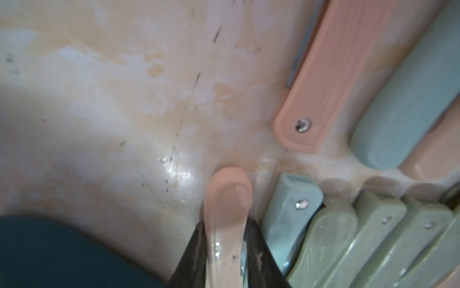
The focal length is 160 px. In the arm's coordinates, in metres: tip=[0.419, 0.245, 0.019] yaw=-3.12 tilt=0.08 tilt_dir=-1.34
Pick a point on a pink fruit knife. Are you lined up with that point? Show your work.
Pink fruit knife: at (227, 200)
Spot straight below the gripper: (227, 233)
Offset right in the picture ≈ 0.001 m
Offset up in the picture ≈ 0.027 m
Picture right, in the arm's axes = (cos(yaw), sin(yaw)) = (cos(-3.12), sin(-3.12)) = (-1.000, -0.022)
Picture up, in the arm's axes = (-sin(yaw), cos(yaw)) = (0.022, -1.000)
Move = offset right · picture right + offset up · picture up = 0.001 · (-1.000, -0.022) + 0.027 · (0.022, -1.000) = (0.000, -0.027) m
Goal = tip + move = (0.419, 0.245) + (0.000, -0.027) = (0.419, 0.218) m
Length of the move = √(0.000² + (-0.027)²) = 0.027 m
Lined up (within 0.02 m)? 0.027 ≥ 0.02, so no
